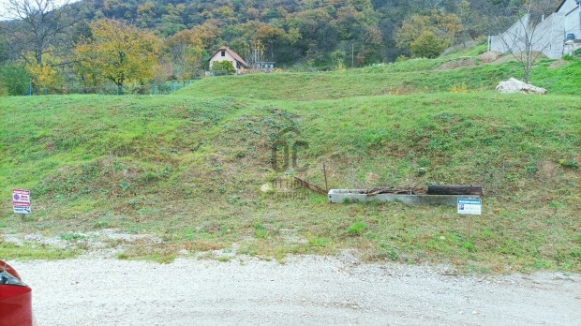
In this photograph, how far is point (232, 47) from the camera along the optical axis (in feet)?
180

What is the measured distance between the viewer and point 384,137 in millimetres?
11797

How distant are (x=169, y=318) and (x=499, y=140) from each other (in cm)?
976

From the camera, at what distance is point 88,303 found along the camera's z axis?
455cm

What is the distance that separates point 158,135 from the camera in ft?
44.3

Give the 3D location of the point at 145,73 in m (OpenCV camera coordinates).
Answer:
(-9.17, -5.67, 25.11)

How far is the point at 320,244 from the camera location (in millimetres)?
6824

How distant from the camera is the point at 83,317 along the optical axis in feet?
13.8

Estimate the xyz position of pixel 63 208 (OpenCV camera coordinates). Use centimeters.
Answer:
(-550, 110, 959)

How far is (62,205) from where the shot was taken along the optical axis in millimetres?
9812

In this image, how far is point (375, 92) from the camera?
19906mm

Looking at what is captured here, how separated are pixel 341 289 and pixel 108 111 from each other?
13.6 metres

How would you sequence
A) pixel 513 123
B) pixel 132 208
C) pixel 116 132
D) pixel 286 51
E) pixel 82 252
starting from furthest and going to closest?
pixel 286 51 → pixel 116 132 → pixel 513 123 → pixel 132 208 → pixel 82 252

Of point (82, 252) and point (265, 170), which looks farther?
point (265, 170)

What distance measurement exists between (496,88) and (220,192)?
490 inches

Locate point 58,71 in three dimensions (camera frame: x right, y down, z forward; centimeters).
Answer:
(-1709, -673, 2922)

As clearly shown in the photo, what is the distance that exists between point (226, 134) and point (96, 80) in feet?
60.0

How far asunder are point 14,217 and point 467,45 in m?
38.0

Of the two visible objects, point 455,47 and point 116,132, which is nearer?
point 116,132

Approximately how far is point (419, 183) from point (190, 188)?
5863 millimetres

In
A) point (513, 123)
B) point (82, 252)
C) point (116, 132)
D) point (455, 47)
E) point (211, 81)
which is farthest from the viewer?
point (455, 47)

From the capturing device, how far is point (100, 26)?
29328 millimetres

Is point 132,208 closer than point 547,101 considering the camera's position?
Yes
